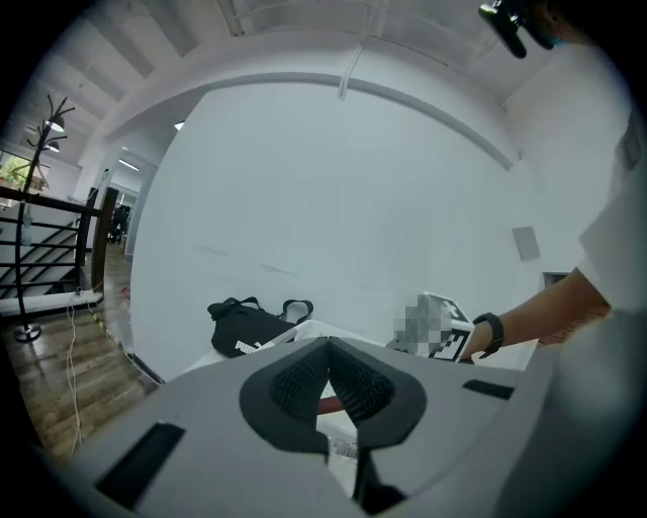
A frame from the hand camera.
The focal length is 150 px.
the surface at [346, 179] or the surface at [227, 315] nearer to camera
The surface at [227, 315]
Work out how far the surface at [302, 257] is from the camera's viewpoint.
576 millimetres
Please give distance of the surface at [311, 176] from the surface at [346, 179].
141 millimetres
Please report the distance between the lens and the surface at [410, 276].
579 millimetres
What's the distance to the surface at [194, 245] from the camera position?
572 millimetres
